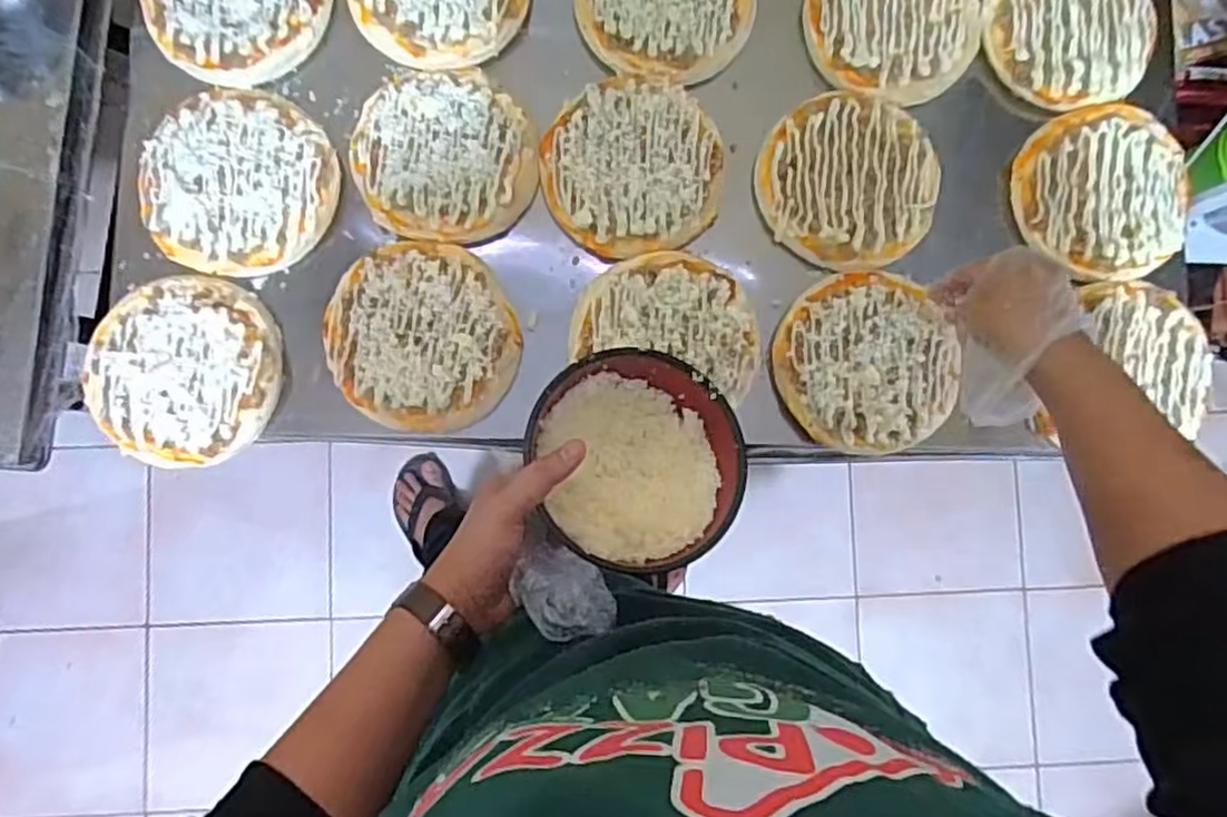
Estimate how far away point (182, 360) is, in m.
0.577
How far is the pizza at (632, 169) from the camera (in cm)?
62.0
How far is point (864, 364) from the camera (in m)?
0.602
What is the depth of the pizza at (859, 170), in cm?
62.8
